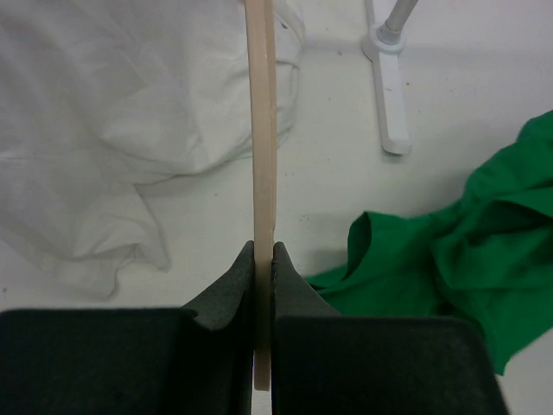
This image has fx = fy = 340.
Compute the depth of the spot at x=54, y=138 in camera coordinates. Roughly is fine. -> 8 inches
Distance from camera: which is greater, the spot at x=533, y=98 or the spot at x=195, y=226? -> The spot at x=533, y=98
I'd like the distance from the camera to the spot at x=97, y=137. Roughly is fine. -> 10 inches
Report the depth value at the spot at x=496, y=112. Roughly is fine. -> 20 inches
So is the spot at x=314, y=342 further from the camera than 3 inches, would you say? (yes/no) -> No
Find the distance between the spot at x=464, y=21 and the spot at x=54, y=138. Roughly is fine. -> 25 inches
